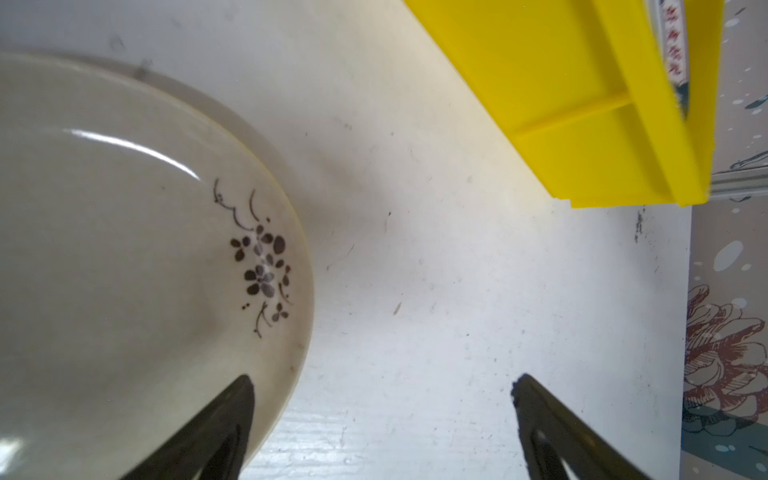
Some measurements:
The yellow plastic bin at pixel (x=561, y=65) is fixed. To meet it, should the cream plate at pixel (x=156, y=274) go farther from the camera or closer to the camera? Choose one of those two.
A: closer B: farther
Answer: B: farther
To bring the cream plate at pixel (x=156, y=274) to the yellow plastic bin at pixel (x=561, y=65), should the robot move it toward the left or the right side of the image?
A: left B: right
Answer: B: right
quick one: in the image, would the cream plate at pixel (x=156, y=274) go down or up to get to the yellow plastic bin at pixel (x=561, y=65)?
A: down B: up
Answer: B: up
